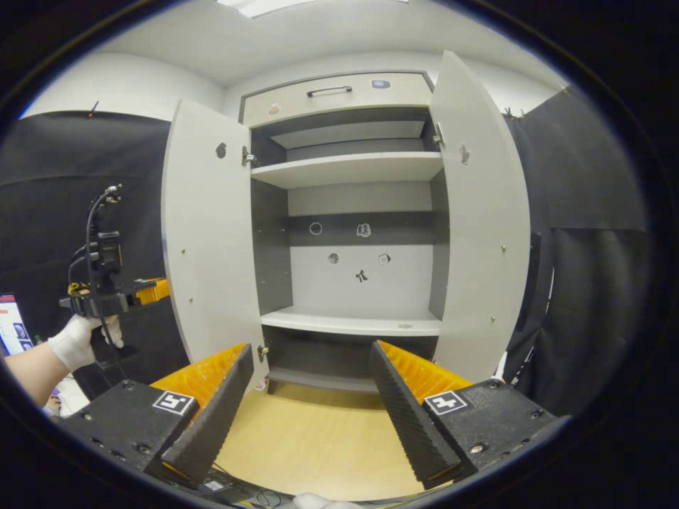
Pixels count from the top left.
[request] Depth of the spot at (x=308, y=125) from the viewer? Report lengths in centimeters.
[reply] Around 51.5 centimeters
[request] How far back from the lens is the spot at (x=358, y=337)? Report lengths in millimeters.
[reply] Around 855 millimeters
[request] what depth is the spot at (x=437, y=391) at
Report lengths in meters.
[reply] Around 0.081 meters
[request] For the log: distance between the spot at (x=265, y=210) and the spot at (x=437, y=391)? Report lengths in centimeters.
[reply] Around 62.4 centimeters
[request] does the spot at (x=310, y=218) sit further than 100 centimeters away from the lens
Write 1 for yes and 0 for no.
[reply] 0
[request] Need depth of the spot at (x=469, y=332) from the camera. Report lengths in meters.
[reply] Around 0.291 meters
